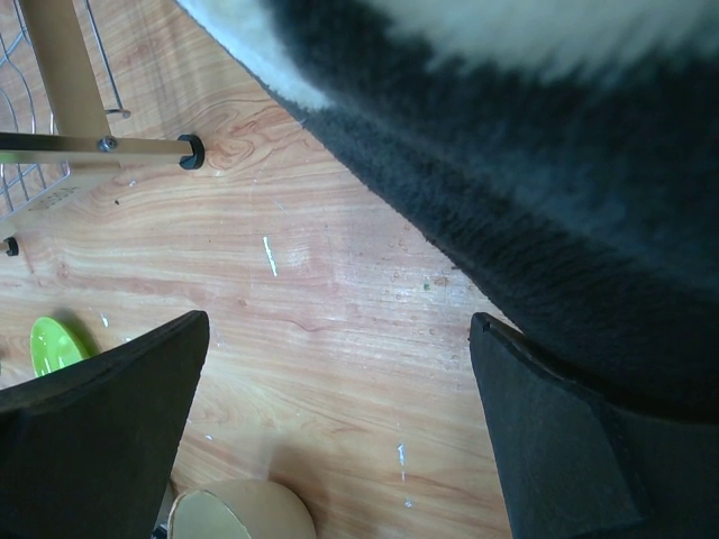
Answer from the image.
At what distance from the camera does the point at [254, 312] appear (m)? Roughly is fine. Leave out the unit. 0.30
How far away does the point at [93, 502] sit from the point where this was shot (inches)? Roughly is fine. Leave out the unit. 3
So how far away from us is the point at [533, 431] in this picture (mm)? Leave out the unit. 98
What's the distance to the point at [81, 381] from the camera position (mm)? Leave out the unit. 87
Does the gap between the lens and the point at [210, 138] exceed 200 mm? yes
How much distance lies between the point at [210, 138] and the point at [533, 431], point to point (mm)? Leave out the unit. 262
